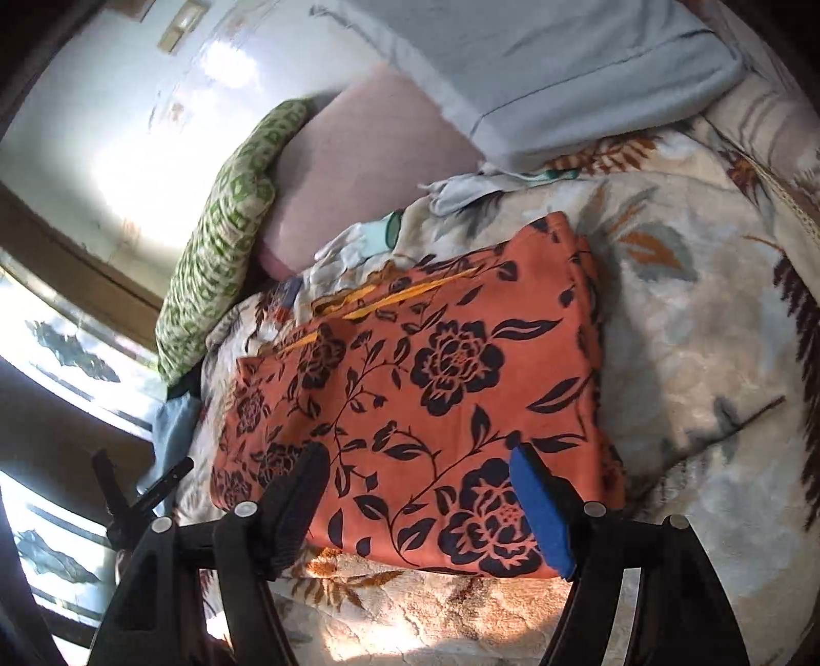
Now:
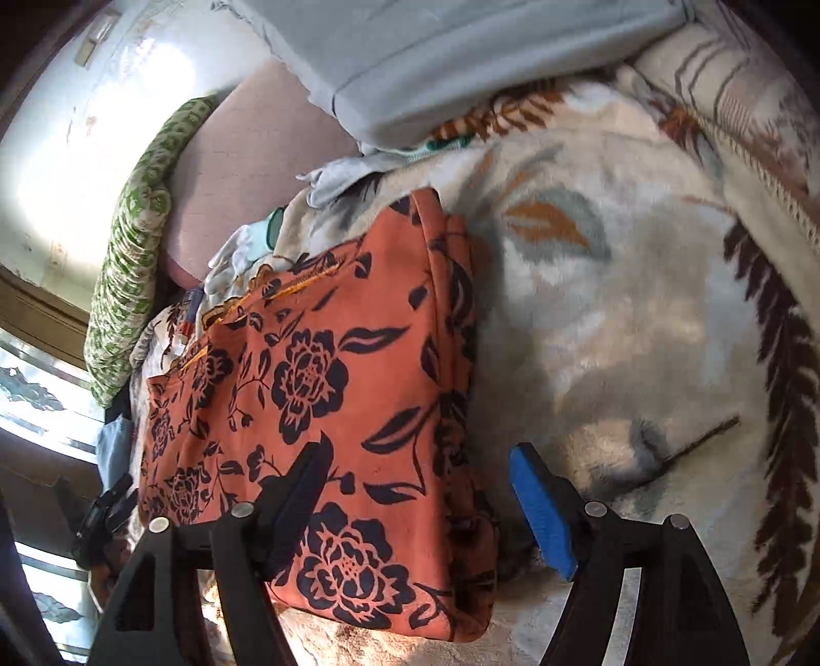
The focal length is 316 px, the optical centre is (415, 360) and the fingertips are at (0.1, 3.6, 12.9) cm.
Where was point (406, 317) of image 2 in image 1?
[558, 313]
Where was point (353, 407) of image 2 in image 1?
[512, 381]
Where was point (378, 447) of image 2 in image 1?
[544, 408]
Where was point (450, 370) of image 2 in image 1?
[595, 352]
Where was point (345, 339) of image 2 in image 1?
[499, 329]
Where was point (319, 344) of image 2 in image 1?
[468, 332]
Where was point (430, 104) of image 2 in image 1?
[560, 139]
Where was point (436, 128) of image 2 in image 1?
[553, 159]
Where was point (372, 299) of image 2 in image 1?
[522, 298]
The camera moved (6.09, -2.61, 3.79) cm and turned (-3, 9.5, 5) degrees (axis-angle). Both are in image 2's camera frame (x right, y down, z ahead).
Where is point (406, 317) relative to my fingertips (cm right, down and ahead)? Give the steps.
Same point in image 1: (558, 313)
Lens distortion: too large to triangulate
Estimated depth ~ 15.3 cm
Right of the camera = (x - centre x) * depth / focal length = (406 - 415) * 15.3 / 316 = -0.4 cm
Down from the camera = (y - centre y) * depth / focal length = (317 - 360) * 15.3 / 316 = -2.1 cm
Offset = (right, down, depth) - fingertips = (-0.4, -2.1, 15.3) - (0.1, 3.6, 12.9) = (-0.5, -5.7, 2.4) cm
Would the fingertips close on that exact spot? no
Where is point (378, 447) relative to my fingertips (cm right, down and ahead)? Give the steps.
Same point in image 1: (544, 408)
Lens distortion: too large to triangulate
Estimated depth ~ 13.5 cm
Right of the camera ~ -1.6 cm
Down from the camera ~ 3.9 cm
Offset = (right, down, depth) - fingertips = (-1.6, 3.9, 13.5) - (0.1, 3.6, 12.9) = (-1.7, 0.3, 0.6) cm
Would the fingertips close on that exact spot? maybe
